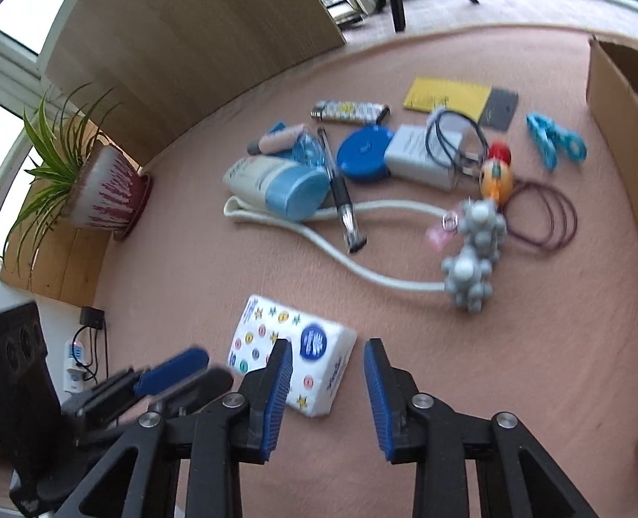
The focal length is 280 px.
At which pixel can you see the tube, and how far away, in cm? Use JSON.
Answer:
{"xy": [275, 183], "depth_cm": 20.3}

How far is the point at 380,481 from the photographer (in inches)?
4.75

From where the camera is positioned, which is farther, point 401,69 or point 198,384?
point 401,69

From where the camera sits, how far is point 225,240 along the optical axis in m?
0.261

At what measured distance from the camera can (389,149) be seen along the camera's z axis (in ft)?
0.561

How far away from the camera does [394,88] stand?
0.220 metres

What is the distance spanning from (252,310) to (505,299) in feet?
0.502

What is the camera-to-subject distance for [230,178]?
0.259 metres

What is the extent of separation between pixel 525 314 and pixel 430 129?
0.409 feet

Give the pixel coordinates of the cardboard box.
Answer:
[633,149]

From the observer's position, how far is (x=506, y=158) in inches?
5.27

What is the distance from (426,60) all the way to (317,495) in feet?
1.223

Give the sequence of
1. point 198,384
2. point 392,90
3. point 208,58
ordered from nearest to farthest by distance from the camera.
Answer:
1. point 198,384
2. point 392,90
3. point 208,58

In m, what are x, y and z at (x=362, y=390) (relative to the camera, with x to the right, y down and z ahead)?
(0.024, 0.075, 0.148)

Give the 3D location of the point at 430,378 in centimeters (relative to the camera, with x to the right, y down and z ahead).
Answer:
(5.9, 6.3, 13.2)

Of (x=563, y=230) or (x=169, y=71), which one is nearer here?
(x=563, y=230)

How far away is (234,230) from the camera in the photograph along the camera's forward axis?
25.9 cm

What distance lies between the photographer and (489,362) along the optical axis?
0.388 feet

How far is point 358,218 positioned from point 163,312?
24.1 centimetres
